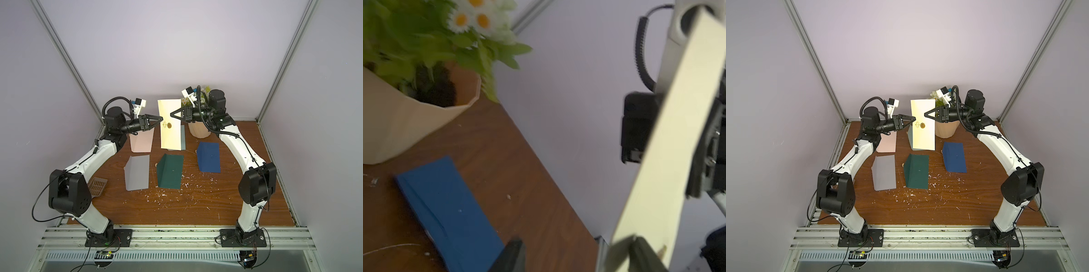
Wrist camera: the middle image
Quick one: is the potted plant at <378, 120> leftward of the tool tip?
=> yes
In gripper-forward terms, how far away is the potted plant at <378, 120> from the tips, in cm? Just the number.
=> 18.3
